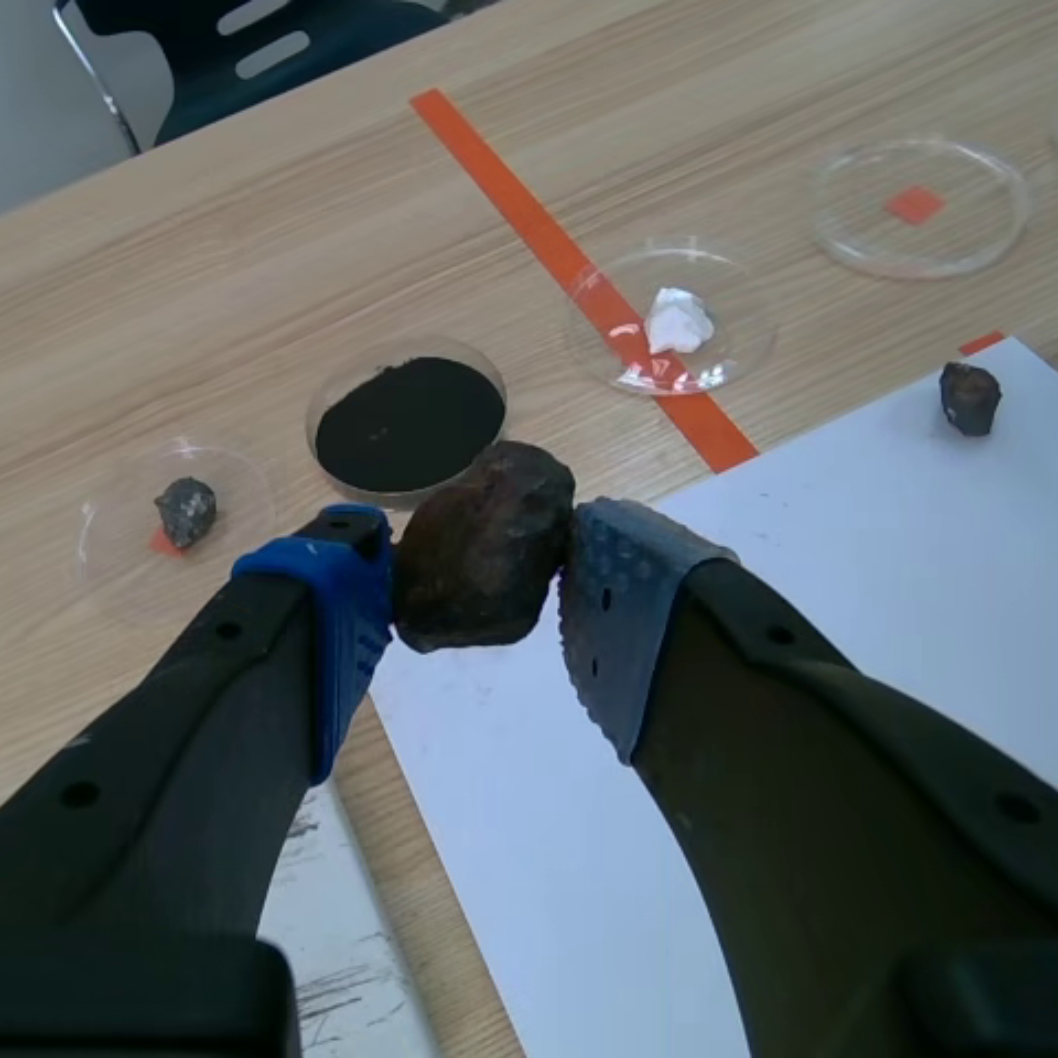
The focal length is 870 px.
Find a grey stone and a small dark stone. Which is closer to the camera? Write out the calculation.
Grey stone: pixel (186, 510), depth ~ 36.2 cm
Small dark stone: pixel (970, 397), depth ~ 31.7 cm
Compare the depths: 31.7 < 36.2
Closer: small dark stone
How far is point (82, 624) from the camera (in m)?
0.362
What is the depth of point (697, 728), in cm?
11.3
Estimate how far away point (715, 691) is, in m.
0.108
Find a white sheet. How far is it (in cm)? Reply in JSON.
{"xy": [880, 549], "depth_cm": 31.2}
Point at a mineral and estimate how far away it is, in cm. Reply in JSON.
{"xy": [483, 543], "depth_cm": 14.3}
